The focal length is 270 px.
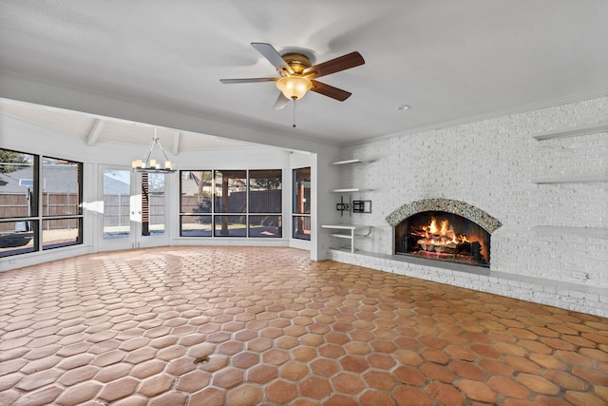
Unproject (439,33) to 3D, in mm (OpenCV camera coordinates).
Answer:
(1073, -1341, 2143)

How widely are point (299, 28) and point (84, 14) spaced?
5.07 feet

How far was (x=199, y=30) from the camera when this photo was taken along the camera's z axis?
2.11 meters

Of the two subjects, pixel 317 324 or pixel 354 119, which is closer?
pixel 317 324

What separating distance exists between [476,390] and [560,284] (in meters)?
2.54

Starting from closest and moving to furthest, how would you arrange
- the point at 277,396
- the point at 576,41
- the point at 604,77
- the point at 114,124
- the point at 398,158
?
the point at 277,396 < the point at 576,41 < the point at 604,77 < the point at 398,158 < the point at 114,124

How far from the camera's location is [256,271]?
4.85 m

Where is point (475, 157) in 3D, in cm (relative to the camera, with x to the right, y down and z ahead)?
(267, -71, 421)

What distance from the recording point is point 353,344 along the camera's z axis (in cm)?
237

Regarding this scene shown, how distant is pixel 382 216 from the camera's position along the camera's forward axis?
17.8 feet

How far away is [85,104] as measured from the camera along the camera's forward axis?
3.11 metres

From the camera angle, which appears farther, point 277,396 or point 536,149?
point 536,149

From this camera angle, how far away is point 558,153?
3.54 m

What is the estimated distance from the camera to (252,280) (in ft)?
14.2

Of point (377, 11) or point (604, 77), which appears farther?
point (604, 77)

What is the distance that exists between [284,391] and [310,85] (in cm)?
242

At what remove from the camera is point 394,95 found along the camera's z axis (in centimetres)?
335

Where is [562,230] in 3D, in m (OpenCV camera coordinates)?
(3.10, 0.33, 3.23)

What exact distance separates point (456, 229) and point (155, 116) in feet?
16.4

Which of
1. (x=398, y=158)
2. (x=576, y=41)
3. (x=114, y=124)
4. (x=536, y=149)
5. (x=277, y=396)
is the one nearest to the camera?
(x=277, y=396)

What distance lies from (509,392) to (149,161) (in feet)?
22.0

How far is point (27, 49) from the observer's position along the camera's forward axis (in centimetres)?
235

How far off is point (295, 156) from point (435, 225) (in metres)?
4.02
